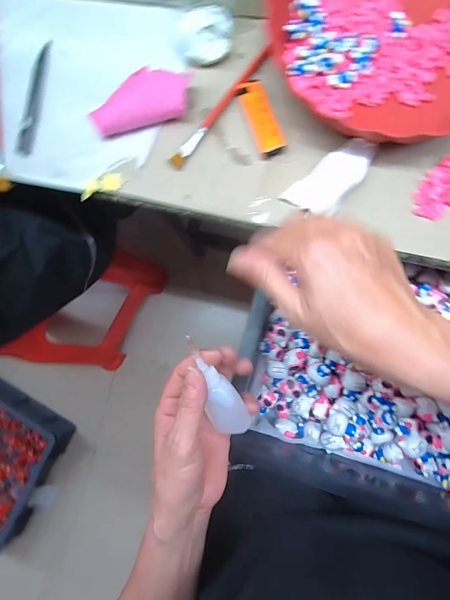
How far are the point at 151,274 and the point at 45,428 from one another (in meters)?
0.632

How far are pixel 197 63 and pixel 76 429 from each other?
3.648ft

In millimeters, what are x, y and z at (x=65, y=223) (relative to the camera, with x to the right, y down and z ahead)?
(-263, -125, 516)

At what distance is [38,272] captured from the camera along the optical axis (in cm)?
52.3

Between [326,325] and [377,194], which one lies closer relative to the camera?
[326,325]

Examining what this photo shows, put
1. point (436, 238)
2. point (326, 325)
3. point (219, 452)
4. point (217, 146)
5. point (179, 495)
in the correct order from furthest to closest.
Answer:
point (217, 146)
point (436, 238)
point (219, 452)
point (179, 495)
point (326, 325)

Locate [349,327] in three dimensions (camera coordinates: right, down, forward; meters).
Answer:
(0.070, 0.015, 0.175)

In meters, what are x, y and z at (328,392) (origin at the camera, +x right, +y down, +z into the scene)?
(0.120, 0.108, 0.364)

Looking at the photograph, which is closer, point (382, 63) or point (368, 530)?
point (368, 530)

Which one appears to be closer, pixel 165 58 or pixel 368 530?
pixel 368 530

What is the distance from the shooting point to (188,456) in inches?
8.71

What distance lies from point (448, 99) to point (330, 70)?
0.114 meters

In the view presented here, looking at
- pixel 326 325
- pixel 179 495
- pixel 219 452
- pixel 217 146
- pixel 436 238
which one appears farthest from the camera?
pixel 217 146

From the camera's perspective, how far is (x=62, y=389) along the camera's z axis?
3.430 feet

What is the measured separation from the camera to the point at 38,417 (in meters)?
1.045

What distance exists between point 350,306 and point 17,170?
0.383 m

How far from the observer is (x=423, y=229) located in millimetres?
294

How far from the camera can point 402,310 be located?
0.563 feet

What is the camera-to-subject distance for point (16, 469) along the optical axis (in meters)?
0.985

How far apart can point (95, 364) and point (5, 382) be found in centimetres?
31.6

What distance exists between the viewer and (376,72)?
1.008 feet

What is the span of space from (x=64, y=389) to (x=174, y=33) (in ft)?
3.404

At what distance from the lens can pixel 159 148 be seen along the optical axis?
0.334m
